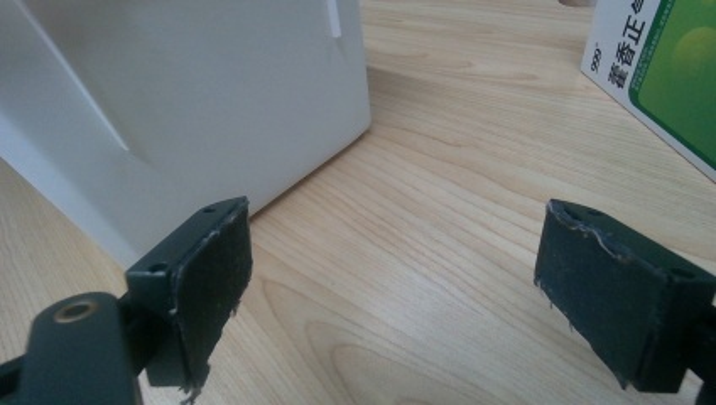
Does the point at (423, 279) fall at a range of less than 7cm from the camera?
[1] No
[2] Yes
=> 1
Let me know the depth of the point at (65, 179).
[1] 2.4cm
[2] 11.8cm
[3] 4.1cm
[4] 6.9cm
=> 2
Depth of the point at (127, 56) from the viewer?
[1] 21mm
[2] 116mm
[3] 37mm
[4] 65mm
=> 2
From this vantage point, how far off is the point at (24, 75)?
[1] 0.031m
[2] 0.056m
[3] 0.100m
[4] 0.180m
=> 3
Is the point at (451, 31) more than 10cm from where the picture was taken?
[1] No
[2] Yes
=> 2
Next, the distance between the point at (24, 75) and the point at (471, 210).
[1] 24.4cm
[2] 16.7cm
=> 2
